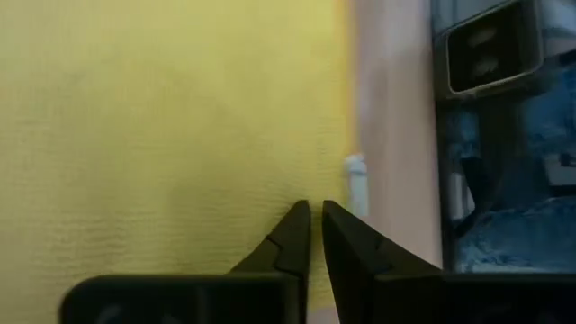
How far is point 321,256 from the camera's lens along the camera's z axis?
4.35 inches

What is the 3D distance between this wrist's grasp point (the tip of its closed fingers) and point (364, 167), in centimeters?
3.8

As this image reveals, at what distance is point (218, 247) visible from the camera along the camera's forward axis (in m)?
0.091

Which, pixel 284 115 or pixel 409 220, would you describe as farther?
pixel 409 220

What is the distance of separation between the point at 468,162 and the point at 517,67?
54 mm

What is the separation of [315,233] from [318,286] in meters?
0.019

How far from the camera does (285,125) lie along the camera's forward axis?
111 mm

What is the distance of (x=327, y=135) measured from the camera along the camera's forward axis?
0.122 meters

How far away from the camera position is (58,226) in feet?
0.234

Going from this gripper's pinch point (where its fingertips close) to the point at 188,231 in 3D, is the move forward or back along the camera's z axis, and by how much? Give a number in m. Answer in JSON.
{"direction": "back", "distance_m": 0.023}

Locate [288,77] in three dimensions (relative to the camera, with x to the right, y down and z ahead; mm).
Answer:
(-1, -35, 116)

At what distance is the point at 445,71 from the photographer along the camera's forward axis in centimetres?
16.7

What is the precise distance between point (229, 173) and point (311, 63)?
0.061m

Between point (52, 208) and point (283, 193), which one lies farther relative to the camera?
point (283, 193)

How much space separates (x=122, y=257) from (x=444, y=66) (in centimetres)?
18.2

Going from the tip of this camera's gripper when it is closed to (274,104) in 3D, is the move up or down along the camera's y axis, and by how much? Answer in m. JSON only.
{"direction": "up", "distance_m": 0.042}

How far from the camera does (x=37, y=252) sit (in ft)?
0.225

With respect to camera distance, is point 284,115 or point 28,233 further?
point 284,115

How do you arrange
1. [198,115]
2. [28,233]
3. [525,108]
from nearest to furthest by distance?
[28,233]
[198,115]
[525,108]

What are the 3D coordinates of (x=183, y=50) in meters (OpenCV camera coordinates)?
(-0.035, -0.037, 0.094)

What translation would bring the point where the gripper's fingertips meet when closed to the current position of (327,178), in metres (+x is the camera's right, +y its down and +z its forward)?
(0.005, -0.013, 0.009)

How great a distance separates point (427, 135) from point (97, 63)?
0.156m

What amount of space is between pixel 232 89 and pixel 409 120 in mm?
102

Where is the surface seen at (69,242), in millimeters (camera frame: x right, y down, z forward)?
(-55, 19, 72)

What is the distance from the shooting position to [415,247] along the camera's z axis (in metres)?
0.144

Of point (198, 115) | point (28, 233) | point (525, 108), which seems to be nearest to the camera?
point (28, 233)

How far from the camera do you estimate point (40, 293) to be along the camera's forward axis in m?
0.068
